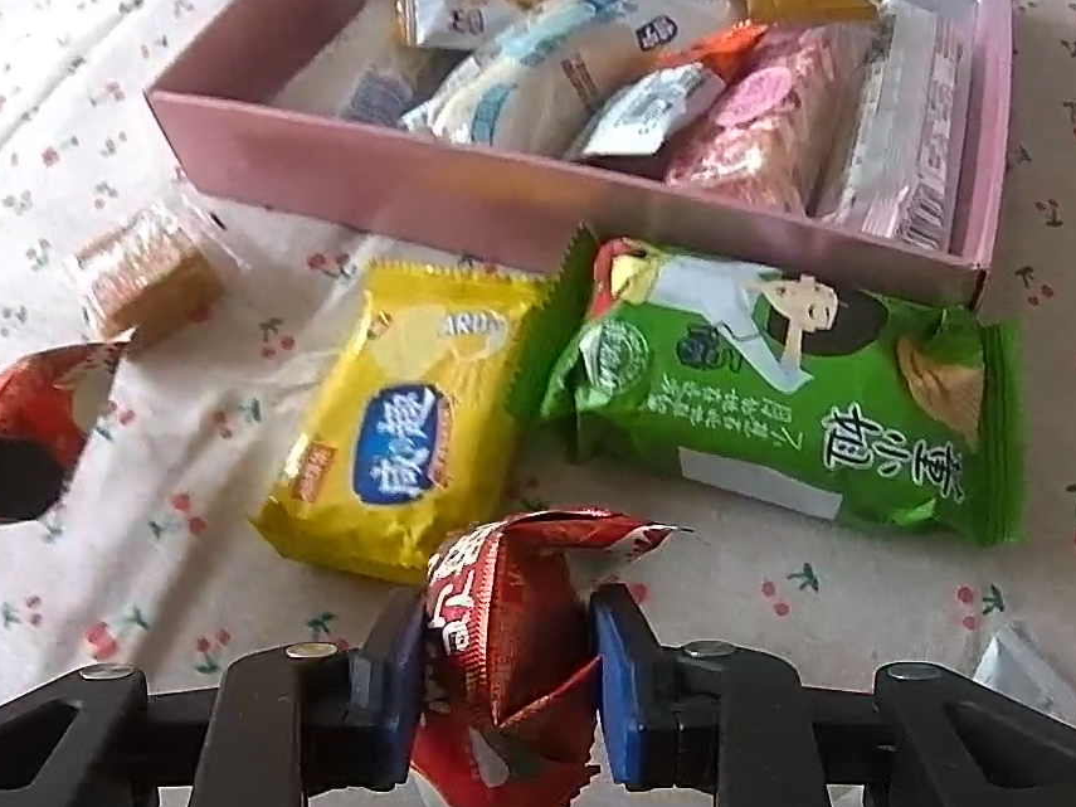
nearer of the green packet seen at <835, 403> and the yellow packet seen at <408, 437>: green packet
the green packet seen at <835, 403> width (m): 0.050
